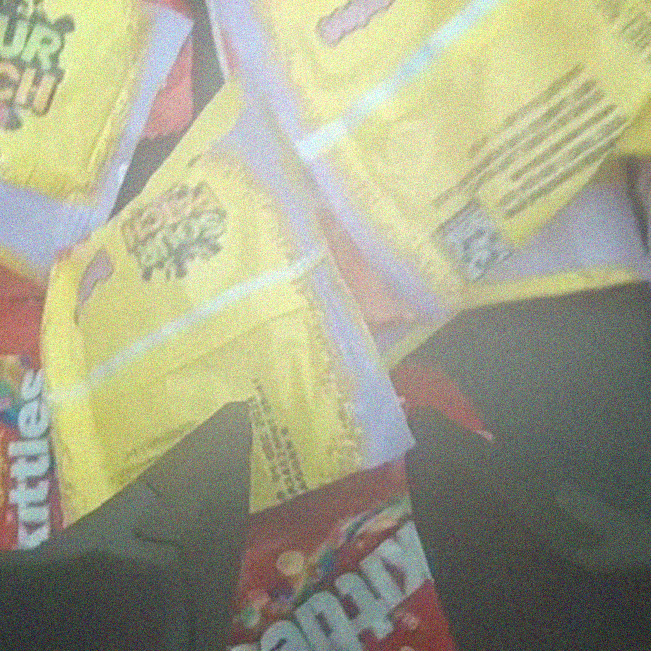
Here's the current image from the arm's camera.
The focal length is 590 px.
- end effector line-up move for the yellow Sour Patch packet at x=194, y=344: Left: 3 centimeters; up: 1 centimeter.
